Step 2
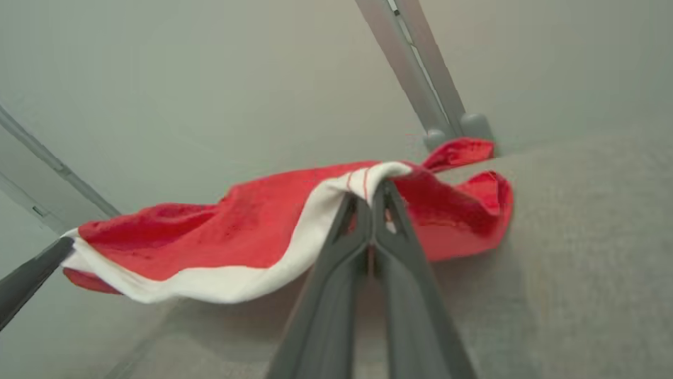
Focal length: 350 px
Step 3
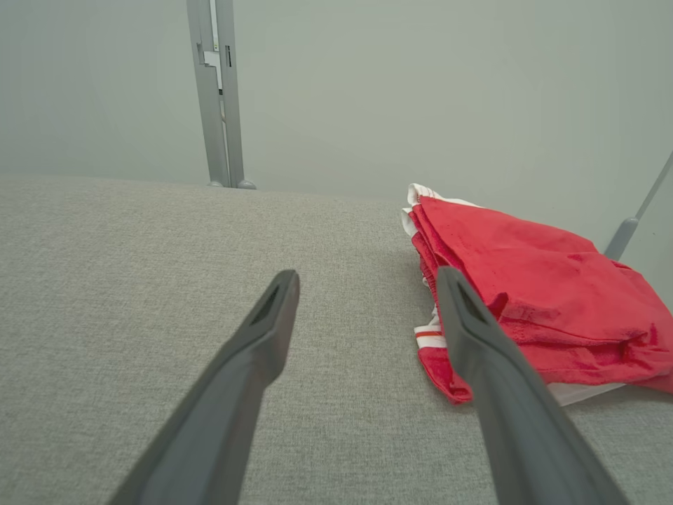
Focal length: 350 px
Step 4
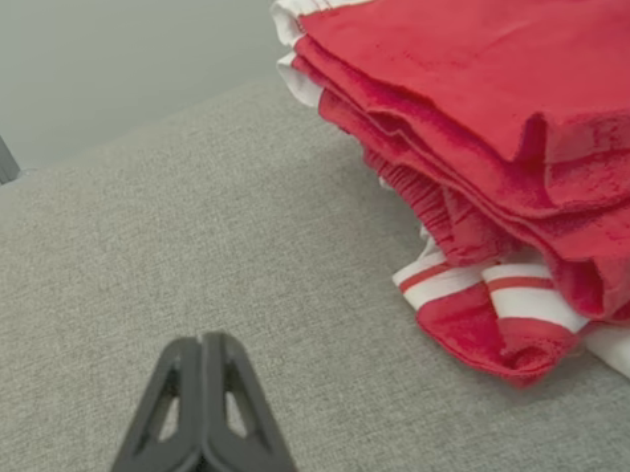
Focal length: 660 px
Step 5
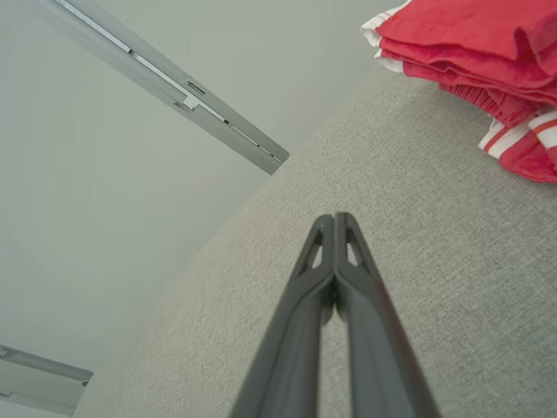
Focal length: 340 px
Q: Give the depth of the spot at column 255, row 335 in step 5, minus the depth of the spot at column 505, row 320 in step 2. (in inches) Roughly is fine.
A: 5
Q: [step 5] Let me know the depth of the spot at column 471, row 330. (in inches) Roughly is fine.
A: 6
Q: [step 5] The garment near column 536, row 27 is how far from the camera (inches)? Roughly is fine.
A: 5
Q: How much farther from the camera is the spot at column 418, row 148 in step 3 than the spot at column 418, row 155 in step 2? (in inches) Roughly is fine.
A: 6
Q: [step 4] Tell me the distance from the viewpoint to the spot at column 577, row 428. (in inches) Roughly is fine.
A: 7
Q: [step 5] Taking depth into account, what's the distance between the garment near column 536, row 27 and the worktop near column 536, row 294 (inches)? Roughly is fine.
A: 4
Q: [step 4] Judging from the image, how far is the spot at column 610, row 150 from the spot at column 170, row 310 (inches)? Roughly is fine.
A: 6
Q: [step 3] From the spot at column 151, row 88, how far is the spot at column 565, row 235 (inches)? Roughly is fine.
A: 29
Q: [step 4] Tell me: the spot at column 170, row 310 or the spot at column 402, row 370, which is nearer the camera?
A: spot at column 402, row 370
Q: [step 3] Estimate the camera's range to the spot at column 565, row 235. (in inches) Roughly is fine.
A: 11
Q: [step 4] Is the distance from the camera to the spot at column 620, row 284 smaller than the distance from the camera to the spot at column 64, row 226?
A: Yes
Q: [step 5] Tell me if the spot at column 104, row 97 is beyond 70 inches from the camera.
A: No
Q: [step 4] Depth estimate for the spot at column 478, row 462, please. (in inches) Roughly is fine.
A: 7
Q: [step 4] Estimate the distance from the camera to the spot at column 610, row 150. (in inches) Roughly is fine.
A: 7
